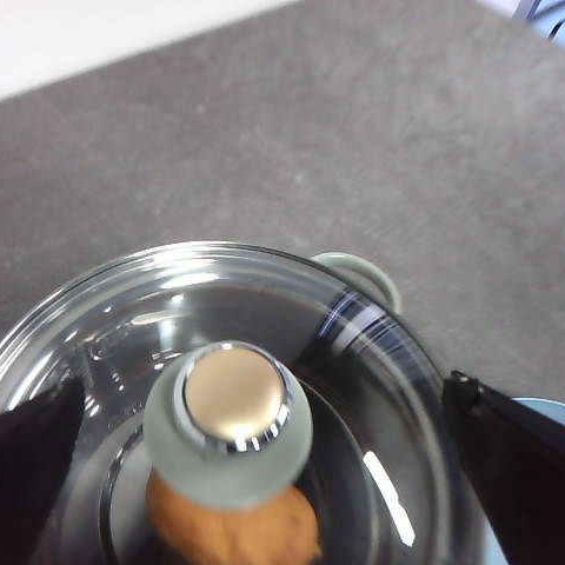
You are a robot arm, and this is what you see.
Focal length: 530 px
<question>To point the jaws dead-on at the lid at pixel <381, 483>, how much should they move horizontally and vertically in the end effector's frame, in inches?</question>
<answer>right 2.7 inches, then down 5.8 inches</answer>
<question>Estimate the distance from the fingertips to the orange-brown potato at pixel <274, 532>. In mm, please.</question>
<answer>161 millimetres</answer>
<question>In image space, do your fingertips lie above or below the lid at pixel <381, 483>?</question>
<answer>above</answer>
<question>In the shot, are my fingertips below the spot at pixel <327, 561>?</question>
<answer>no</answer>
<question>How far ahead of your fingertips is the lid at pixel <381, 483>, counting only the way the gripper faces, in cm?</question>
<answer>13.9 centimetres</answer>
